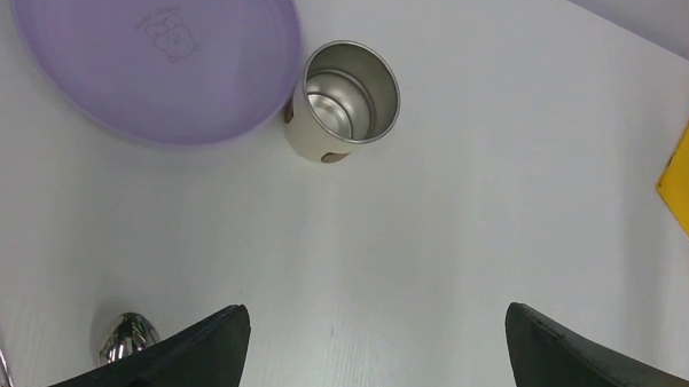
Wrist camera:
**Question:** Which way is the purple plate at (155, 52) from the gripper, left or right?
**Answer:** Left, judging by the image.

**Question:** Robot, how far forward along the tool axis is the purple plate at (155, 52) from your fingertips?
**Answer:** I'd say 26.6 cm.

